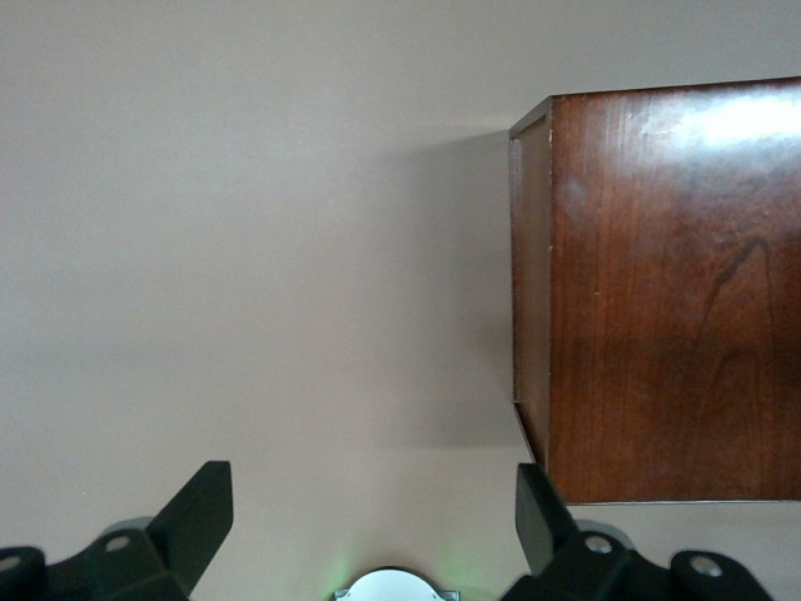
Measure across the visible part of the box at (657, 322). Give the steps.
Actual size ≈ 33.7 cm
Edge pixels: (654, 89), (661, 499)
Apparent size = sqrt((661 - 654)^2 + (499 - 89)^2) = 410 px
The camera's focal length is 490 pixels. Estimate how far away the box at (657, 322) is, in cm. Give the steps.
Distance from the camera = focal length * actual size / apparent size = 490 * 33.7 / 410 = 40.3 cm
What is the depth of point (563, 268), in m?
0.382
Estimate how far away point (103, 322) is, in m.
0.648
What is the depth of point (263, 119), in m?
0.576
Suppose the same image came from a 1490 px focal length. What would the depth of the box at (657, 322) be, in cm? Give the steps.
Distance from the camera = focal length * actual size / apparent size = 1490 * 33.7 / 410 = 122.5 cm
